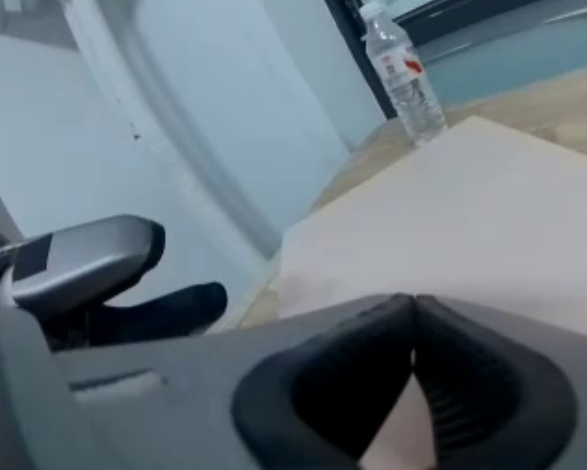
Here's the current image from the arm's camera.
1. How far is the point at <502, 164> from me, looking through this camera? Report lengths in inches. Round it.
Looks like 6in.
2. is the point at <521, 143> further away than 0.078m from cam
yes
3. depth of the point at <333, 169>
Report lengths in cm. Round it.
Depth: 86cm.
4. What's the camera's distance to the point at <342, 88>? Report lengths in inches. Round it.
Around 30in.
